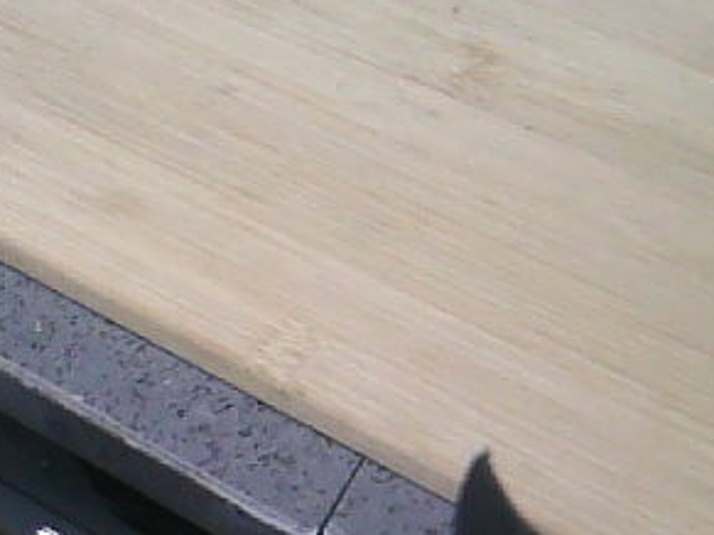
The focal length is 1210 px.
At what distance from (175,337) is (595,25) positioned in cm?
16.4

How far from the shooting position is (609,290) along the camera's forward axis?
335 mm

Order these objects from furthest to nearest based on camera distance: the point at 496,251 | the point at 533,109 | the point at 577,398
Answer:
the point at 533,109, the point at 496,251, the point at 577,398

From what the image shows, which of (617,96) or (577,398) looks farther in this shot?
(617,96)

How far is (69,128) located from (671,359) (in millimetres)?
181

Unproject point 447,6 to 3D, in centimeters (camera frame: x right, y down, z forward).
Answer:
(2.8, -8.2, 38.8)

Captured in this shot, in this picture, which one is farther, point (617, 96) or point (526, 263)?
point (617, 96)

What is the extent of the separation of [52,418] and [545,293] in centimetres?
14.2

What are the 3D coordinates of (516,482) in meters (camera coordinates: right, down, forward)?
(0.039, 0.053, 0.306)

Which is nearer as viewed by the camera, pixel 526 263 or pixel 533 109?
pixel 526 263

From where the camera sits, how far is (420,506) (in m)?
0.316

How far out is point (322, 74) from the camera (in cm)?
37.1

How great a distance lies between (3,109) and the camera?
358mm

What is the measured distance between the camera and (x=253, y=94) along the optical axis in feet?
1.199

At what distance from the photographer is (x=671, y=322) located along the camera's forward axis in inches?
13.01

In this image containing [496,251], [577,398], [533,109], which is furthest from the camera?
[533,109]

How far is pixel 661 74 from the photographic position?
37.6 cm

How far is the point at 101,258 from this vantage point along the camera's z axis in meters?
0.333

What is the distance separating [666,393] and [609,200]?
2.36 inches

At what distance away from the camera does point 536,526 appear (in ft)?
0.991

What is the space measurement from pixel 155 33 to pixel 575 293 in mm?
152

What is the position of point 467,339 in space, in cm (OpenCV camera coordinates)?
(2.9, 1.9, 32.5)

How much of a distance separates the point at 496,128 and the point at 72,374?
0.143 metres
